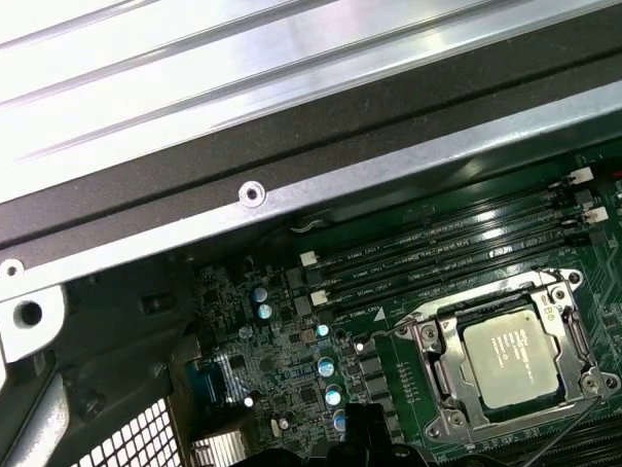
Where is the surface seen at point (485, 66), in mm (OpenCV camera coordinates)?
(32, -31, 75)

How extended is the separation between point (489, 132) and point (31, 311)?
3.80 inches

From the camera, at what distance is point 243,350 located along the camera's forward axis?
22.3 cm

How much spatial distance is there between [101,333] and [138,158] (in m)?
0.059

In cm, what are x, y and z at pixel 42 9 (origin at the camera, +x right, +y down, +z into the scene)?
(-17.8, -14.8, 26.8)

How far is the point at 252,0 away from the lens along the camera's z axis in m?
0.261

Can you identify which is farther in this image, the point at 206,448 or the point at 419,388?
the point at 419,388

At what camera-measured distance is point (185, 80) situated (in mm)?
263

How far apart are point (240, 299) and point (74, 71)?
0.189 meters

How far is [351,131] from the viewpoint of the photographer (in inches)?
2.98

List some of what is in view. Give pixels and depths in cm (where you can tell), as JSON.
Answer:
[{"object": "cpu cover", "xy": [447, 356], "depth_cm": 20.7}, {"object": "thin wire lever", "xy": [546, 446]}]

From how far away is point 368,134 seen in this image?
76mm

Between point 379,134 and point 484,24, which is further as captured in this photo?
point 484,24

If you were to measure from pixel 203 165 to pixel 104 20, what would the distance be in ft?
0.841

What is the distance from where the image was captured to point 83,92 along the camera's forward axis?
266 mm

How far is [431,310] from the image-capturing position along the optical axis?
216mm

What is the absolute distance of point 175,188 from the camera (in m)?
0.078

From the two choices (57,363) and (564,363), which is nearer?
(57,363)
